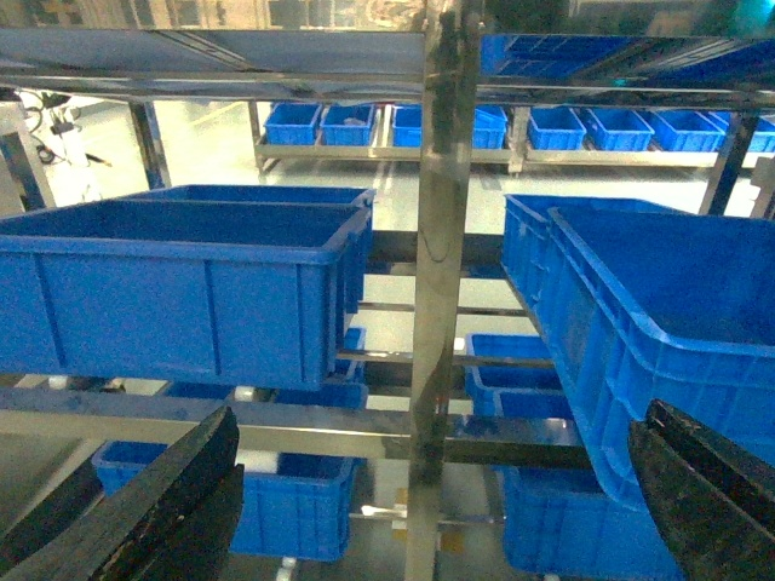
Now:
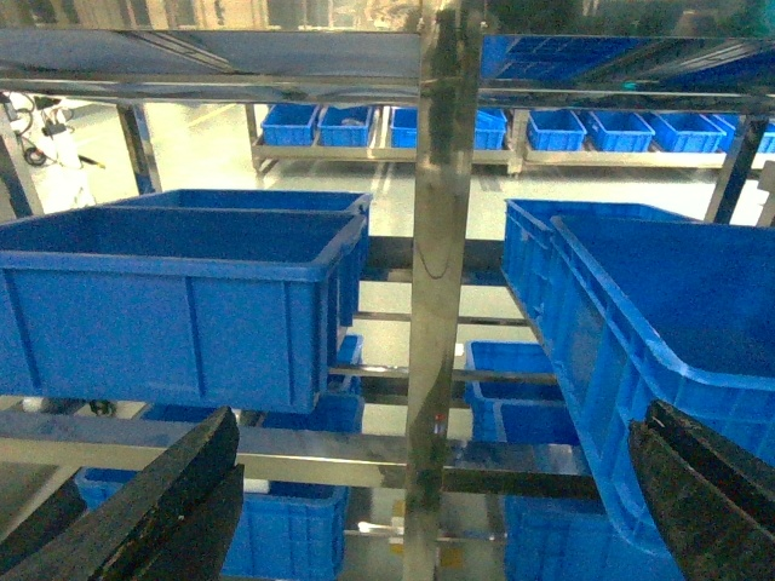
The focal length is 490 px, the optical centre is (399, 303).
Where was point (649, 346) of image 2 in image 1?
[633, 318]
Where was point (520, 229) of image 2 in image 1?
[518, 222]
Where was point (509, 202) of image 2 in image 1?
[508, 197]
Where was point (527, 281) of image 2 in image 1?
[525, 271]
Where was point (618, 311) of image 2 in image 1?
[607, 290]
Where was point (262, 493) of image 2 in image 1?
[270, 473]
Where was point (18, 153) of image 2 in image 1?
[32, 149]
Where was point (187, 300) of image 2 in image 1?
[205, 283]
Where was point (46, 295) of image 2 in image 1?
[73, 279]
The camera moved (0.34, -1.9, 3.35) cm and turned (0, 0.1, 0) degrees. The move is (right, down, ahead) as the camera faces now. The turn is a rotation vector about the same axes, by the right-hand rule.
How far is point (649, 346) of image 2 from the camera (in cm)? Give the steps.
Same point in image 1: (633, 318)
Lens distortion: small
With the camera's turn undone = (633, 318) rotated by (0, -0.1, 0) degrees = (632, 318)
Shift in y = 318 - 346 = -28 px
Pixels from centre = 318 - 303 = 15 px
Depth = (focal length · move down - pixels from centre · move ahead) / shift = (490 · (-1.9) - 15 · 3.35) / (-28) = (-931 - 50.25) / (-28) = -981.25 / (-28) = 35.0 cm
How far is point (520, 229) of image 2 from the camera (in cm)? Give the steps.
Same point in image 1: (518, 222)
Lens distortion: small
With the camera's turn undone = (518, 222) rotated by (0, -0.1, 0) degrees = (517, 222)
Shift in y = 222 - 229 = -7 px, too small to triangulate
Depth by eye ≈ 91.8 cm
